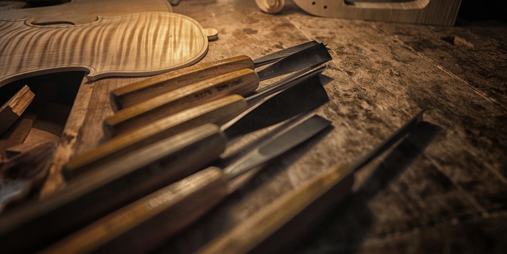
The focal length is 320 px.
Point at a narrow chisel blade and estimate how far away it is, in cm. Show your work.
Position in the image: (277, 145)
Endpoints: (224, 173), (325, 119)
Apparent size = √((325 - 224)² + (173 - 119)²) = 115 px
True size ≈ 8.0 cm
Distance = focal length × true size / apparent size = 320 × 8.0 / 115 = 22.3 cm
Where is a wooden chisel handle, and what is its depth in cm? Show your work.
Position in the image: (156, 132)
Endpoints: (63, 169), (243, 99)
Apparent size = √((243 - 63)² + (169 - 99)²) = 193 px
True size ≈ 12.2 cm
Distance = focal length × true size / apparent size = 320 × 12.2 / 193 = 20.2 cm
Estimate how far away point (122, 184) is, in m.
0.175
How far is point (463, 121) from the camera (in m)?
0.270
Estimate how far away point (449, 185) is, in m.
0.217
